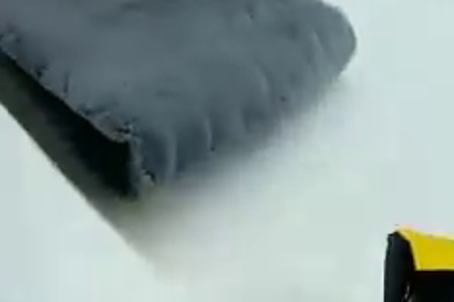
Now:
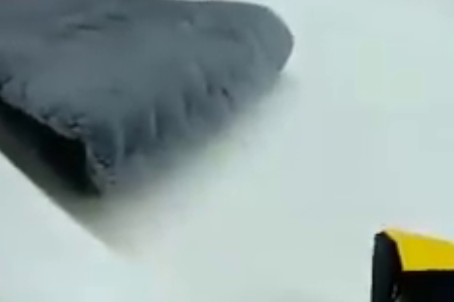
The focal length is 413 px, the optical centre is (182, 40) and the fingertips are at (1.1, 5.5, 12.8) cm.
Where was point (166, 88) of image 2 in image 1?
[227, 94]
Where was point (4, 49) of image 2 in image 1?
[46, 33]
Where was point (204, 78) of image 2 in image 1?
[268, 84]
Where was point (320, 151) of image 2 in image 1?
[376, 165]
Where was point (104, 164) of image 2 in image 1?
[151, 176]
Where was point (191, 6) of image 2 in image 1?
out of view
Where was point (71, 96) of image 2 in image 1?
[119, 94]
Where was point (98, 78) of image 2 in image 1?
[147, 72]
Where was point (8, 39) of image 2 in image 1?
[50, 20]
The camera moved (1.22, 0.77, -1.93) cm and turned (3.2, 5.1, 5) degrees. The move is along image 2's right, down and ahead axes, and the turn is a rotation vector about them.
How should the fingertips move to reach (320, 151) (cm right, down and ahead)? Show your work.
Match in image 1: (376, 165)
Lens distortion: too large to triangulate
Depth by eye: about 21.8 cm
Right of the camera: about 7.8 cm
Down from the camera: about 6.3 cm
Offset = (right, down, depth) - fingertips = (7.8, 6.3, 21.8) - (1.1, 5.5, 12.8) = (6.7, 0.8, 9.0) cm
Would closing now pinch that exact spot? no
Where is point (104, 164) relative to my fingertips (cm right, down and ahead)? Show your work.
Match in image 1: (151, 176)
Lens distortion: small
With the camera's turn undone = (151, 176) rotated by (-3.2, -5.1, -5) degrees = (126, 207)
Parallax in y = 207 - 164 = 43 px
Pixels from centre = 207 - 40 = 167 px
Depth = (focal length * move down - pixels from centre * move ahead) / parallax = (413 * 0.77 - 167 * (-1.93)) / 43 = (318.01 - (-322.31)) / 43 = 640.32 / 43 = 14.9 cm
Right of the camera: about -3.0 cm
Down from the camera: about 4.7 cm
Offset = (right, down, depth) - fingertips = (-3.0, 4.7, 14.9) - (1.1, 5.5, 12.8) = (-4.1, -0.8, 2.1) cm
Would closing now pinch that exact spot? no
